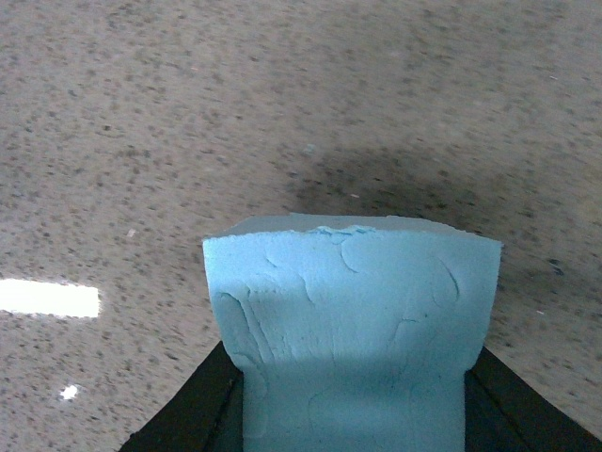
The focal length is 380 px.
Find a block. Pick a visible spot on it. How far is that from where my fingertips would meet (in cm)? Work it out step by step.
Where the fingertips would meet: at (330, 314), depth ≈ 10.0 cm
Block: at (352, 319), depth ≈ 7.1 cm
Ahead = object depth − fingertip depth = 7.1 − 10.0 = -2.9 cm
Right of the fingertips ≈ 0.2 cm
Down from the fingertips ≈ -0.6 cm
Straight-line distance = √(ahead² + right² + down²) = √((-2.9)² + 0.2² + (-0.6)²) = 3.0 cm
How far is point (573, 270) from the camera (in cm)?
13.4
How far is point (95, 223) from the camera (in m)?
0.169
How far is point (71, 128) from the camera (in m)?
0.170
